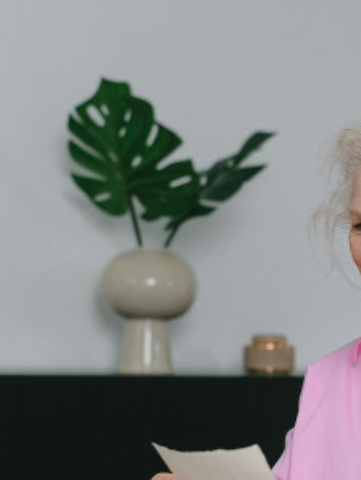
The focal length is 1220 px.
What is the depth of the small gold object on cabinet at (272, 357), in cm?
345.9
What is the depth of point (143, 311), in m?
3.29
